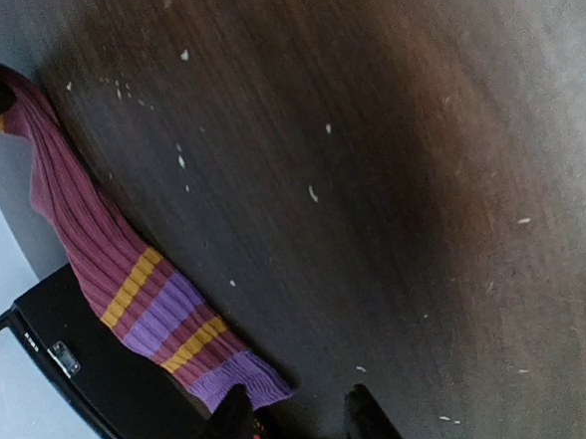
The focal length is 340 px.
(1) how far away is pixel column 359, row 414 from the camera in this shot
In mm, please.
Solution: 73
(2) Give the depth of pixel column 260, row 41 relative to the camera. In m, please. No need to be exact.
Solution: 0.09
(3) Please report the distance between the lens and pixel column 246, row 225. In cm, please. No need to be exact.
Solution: 13
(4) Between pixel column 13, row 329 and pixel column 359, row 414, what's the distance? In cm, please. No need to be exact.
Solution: 52
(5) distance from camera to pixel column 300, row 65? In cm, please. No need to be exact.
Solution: 9
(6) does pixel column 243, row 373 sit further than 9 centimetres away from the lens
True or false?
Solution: true
